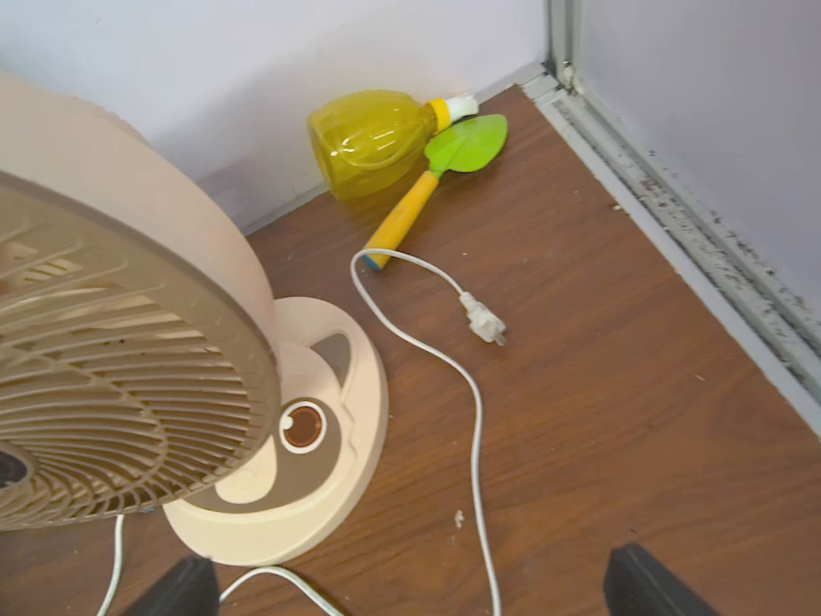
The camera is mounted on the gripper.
**Question:** Would you say the white plug is less than 0.4 m from the gripper's fingertips?
**Answer:** yep

**Question:** Should you shift left or right to be lined up with the beige desk fan?
**Answer:** left

**Question:** Where's the yellow bottle relative to the claw, left or right?
**Answer:** left

**Question:** How much farther forward along the gripper's axis is the yellow bottle than the fingertips? Report lengths in meters.
**Answer:** 0.378 m

**Question:** up or down in the cam view to aim at the beige desk fan
**Answer:** up

**Question:** Please tell me how far I should go up or down in the gripper's frame to center on the yellow bottle. Report lengths in meters.
**Answer:** up: 0.065 m

**Question:** Given the gripper's current pointing direction, how far ahead of the fingertips is the beige desk fan? Report lengths in meters.
**Answer:** 0.050 m

